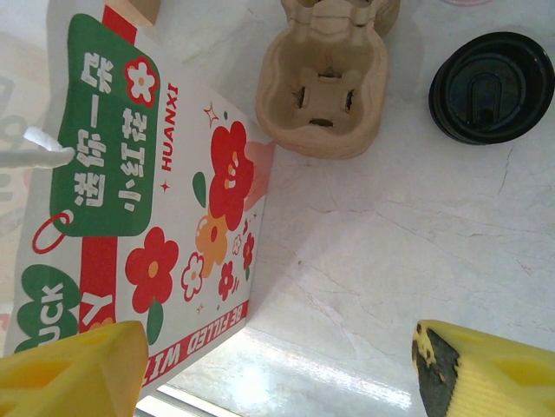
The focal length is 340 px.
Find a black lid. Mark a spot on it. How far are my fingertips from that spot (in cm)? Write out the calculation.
Where the fingertips would meet: pixel (278, 338), depth ≈ 9.3 cm
Black lid: pixel (492, 90), depth ≈ 30.0 cm
Forward = object depth - fingertip depth = 30.0 - 9.3 = 20.7 cm
Right of the fingertips ≈ 19.3 cm
Down from the fingertips ≈ -14.0 cm
Distance = sqrt(forward^2 + right^2 + down^2) = sqrt(20.7^2 + 19.3^2 + (-14.0)^2) = 31.6 cm
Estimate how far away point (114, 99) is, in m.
0.16
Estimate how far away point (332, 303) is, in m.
0.35
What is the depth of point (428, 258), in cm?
32.8
